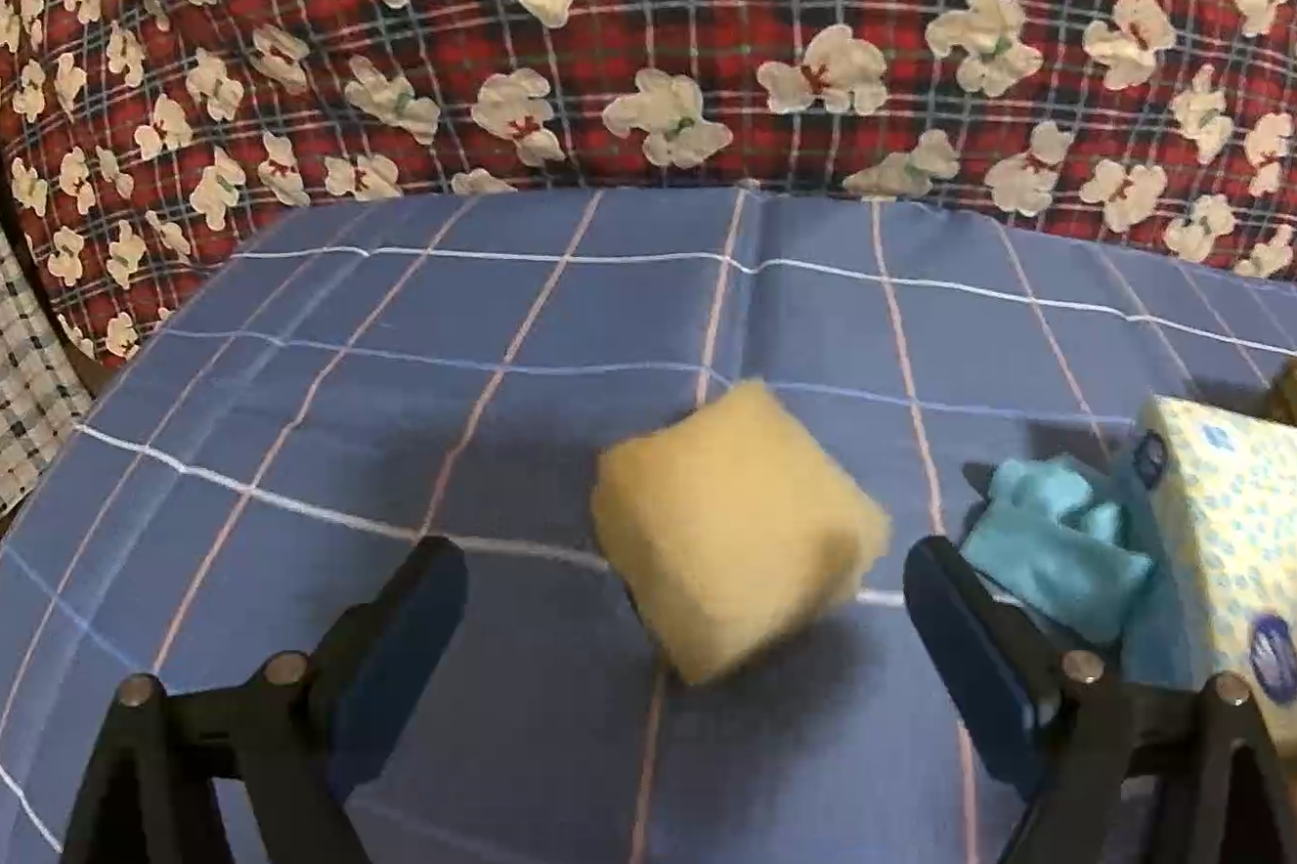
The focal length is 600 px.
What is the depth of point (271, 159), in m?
0.390
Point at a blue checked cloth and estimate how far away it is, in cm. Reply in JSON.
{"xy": [392, 370], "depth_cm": 25.1}
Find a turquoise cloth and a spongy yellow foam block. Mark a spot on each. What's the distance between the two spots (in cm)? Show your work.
Turquoise cloth: at (1049, 534), depth ≈ 16.3 cm
Spongy yellow foam block: at (734, 530), depth ≈ 14.4 cm
Difference in the image plane ≈ 10.7 cm
Depth difference = 16.3 - 14.4 = 1.9 cm
Distance = sqrt(difference in the image plane^2 + depth difference^2) = sqrt(10.7^2 + 1.9^2) = 10.9 cm
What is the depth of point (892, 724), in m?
0.138
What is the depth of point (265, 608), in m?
0.159
